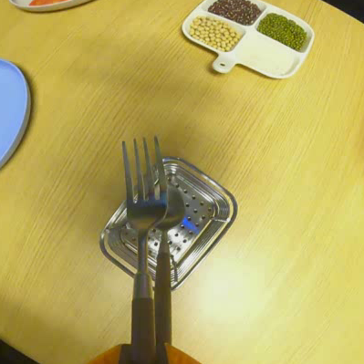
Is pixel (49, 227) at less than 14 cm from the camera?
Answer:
Nope.
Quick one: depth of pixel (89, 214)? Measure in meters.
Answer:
About 0.312 m.
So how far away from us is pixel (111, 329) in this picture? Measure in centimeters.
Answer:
About 29.1 cm.
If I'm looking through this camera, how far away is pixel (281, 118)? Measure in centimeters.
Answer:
About 33.8 cm.
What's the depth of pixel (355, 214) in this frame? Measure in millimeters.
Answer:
About 318 mm.
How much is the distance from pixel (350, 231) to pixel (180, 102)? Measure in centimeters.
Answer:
About 26.2 cm.
